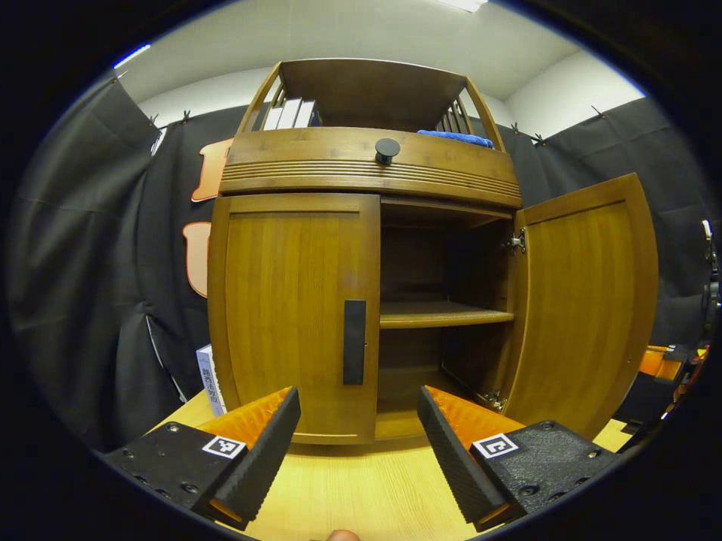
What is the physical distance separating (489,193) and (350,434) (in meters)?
0.571

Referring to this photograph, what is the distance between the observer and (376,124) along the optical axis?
76.8 centimetres

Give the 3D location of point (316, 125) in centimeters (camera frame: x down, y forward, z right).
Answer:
(-41.2, 49.0, -11.1)

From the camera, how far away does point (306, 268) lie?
35.2 cm

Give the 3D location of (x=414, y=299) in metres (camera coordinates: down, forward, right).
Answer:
(0.099, 0.709, 0.163)

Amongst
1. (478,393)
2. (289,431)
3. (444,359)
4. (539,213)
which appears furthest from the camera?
(444,359)

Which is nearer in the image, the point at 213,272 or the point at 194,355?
the point at 213,272

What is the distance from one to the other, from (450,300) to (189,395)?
118.8 centimetres

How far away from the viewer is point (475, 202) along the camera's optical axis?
38.1cm

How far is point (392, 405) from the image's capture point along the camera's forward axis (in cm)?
51.2

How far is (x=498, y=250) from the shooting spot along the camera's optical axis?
1.468 ft

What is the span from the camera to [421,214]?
0.474 metres

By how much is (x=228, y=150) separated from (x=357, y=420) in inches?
42.09

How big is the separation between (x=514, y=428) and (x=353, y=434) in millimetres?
400

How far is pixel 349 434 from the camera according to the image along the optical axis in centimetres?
35.5

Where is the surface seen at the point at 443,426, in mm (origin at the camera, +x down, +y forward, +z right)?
(85, 88, 40)

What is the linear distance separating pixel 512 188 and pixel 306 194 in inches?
15.08

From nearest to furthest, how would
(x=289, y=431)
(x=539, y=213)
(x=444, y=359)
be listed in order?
1. (x=289, y=431)
2. (x=539, y=213)
3. (x=444, y=359)

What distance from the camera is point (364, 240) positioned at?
14.28 inches

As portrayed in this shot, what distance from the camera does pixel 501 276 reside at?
436 mm

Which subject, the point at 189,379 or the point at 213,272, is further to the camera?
the point at 189,379

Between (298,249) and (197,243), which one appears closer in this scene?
(298,249)

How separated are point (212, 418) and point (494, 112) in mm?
1915
